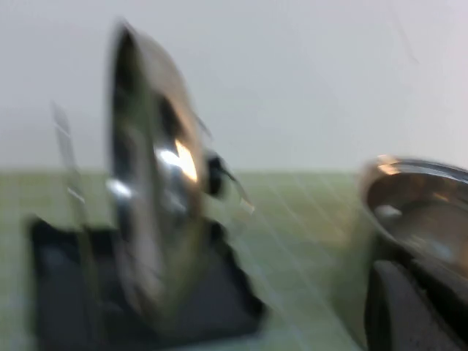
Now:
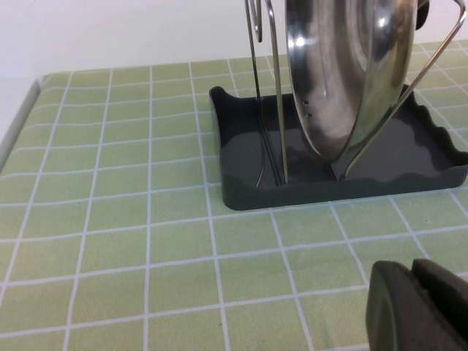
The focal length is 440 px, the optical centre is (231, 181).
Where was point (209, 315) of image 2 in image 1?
out of view
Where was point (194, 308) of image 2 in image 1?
out of view
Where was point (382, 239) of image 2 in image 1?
out of view
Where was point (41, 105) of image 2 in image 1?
out of view
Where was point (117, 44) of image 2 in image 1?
out of view
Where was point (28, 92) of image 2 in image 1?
out of view
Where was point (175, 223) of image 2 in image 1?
out of view
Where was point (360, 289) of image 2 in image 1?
out of view
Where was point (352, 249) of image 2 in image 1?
out of view
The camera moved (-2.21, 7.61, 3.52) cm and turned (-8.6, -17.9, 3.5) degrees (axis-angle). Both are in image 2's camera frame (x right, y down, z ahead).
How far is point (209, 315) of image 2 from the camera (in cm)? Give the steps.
In image 1: out of view, so can't triangulate
Estimated depth ≈ 29.6 cm
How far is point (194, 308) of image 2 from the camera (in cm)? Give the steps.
In image 1: out of view, so can't triangulate
Estimated depth ≈ 30.0 cm
